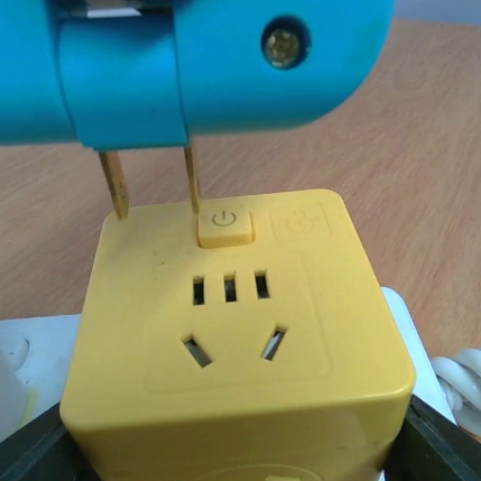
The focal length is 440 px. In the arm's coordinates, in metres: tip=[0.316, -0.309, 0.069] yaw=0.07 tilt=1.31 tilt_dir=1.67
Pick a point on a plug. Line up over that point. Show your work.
Plug: at (238, 390)
Going straight down, the gripper lands at: (245, 418)
Gap right in the picture: about 0.001 m
Gap up in the picture: about -0.010 m, after correcting for the viewing angle (in raw pixels, the point is above the landing spot)
Picture right, in the arm's axes = (cos(yaw), sin(yaw)) = (cos(0.07), sin(0.07)) = (0.998, 0.070)
Picture up, in the arm's axes = (-sin(yaw), cos(yaw)) = (-0.070, 0.998)
Move = gap right * picture right + gap up * picture up = 0.001 * (0.998, 0.070) + (-0.010) * (-0.070, 0.998) = (0.002, -0.010) m
New position = tip + move = (0.316, -0.309) + (0.002, -0.010) = (0.318, -0.319) m
Length of the move = sqrt(0.002^2 + (-0.010)^2) = 0.010 m
Lined up to begin with (within 0.02 m)? 0.010 < 0.02, so yes
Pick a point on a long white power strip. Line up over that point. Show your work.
Long white power strip: at (36, 344)
Going straight down, the gripper lands at: (245, 418)
Gap right in the picture: about -0.077 m
Gap up in the picture: about 0.046 m
Picture right, in the arm's axes = (cos(yaw), sin(yaw)) = (cos(0.07), sin(0.07)) = (0.998, 0.070)
Picture up, in the arm's axes = (-sin(yaw), cos(yaw)) = (-0.070, 0.998)
Move = gap right * picture right + gap up * picture up = -0.077 * (0.998, 0.070) + 0.046 * (-0.070, 0.998) = (-0.080, 0.041) m
New position = tip + move = (0.316, -0.309) + (-0.080, 0.041) = (0.236, -0.268) m
Length of the move = sqrt((-0.080)^2 + 0.041^2) = 0.090 m
Lined up to begin with (within 0.02 m)? 0.090 >= 0.02, so no
